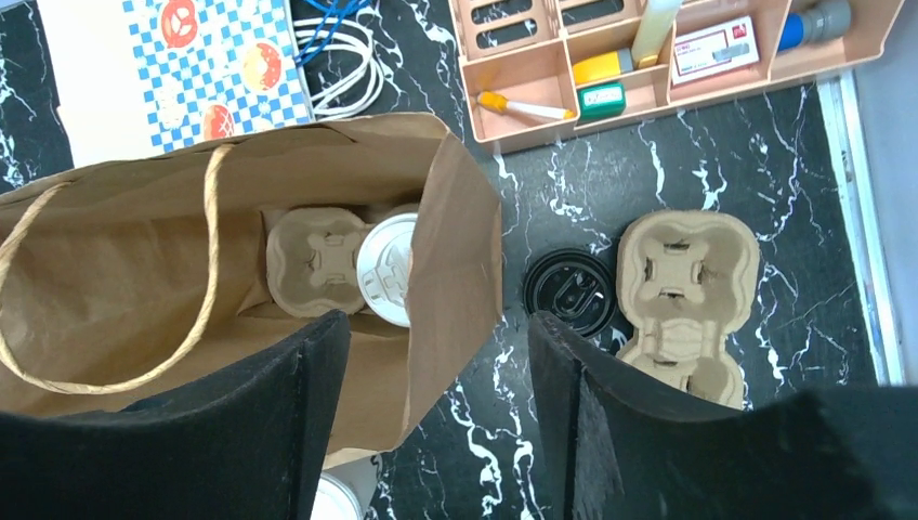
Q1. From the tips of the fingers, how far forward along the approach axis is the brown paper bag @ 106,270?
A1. 0.114 m.

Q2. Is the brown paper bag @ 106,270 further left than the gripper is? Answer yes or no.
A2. Yes.

